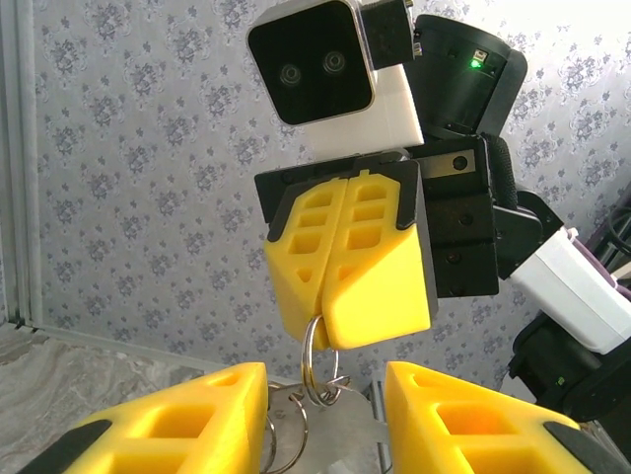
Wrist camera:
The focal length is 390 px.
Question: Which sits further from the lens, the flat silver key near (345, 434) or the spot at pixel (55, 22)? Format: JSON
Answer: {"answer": "flat silver key near (345, 434)"}

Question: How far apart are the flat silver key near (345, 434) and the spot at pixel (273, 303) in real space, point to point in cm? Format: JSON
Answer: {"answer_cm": 27.9}

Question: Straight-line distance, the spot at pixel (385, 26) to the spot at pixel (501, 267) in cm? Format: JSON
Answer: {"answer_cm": 19.6}

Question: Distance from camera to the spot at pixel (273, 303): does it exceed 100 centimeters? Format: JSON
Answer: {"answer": false}

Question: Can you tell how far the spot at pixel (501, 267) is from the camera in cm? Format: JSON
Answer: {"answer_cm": 27.4}

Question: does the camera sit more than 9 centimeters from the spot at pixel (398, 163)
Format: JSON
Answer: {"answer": true}

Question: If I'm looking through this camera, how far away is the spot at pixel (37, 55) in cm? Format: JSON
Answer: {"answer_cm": 57.4}

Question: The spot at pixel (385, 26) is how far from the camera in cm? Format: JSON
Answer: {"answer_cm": 14.2}

